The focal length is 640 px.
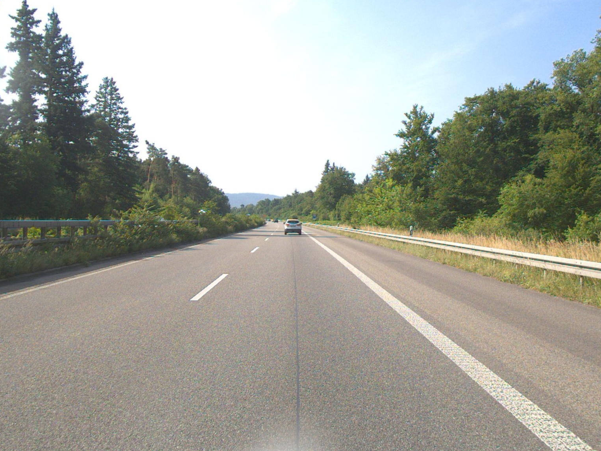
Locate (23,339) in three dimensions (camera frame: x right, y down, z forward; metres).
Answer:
(-3.59, 1.41, 8.32)

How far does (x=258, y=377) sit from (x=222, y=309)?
4708 millimetres

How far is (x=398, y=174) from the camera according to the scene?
257 ft

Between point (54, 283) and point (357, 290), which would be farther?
point (54, 283)

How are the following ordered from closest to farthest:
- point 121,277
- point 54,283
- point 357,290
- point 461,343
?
point 461,343 < point 357,290 < point 54,283 < point 121,277

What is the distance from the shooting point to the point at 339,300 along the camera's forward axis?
12509 millimetres

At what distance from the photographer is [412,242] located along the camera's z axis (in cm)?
3355

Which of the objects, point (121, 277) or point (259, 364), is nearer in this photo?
point (259, 364)

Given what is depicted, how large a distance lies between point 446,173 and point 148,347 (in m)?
68.6

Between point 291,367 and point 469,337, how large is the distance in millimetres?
3107

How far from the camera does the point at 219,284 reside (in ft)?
50.7

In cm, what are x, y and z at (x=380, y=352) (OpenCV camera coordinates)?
(94, 144, 754)

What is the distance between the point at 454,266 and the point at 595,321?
12300mm

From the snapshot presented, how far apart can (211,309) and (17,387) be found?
5.44 metres

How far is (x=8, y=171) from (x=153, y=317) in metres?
67.8

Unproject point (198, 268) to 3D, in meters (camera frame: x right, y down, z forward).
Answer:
(-3.28, 1.31, 20.46)

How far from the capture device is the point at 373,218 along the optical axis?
6493 cm

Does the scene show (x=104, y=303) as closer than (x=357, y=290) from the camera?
Yes

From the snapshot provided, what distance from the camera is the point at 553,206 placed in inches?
1864

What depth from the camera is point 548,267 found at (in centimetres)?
1521

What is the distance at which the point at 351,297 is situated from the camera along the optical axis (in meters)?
13.0

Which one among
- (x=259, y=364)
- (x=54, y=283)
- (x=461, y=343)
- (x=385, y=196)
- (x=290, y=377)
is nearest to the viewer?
(x=290, y=377)

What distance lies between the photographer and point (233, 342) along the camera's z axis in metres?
8.20
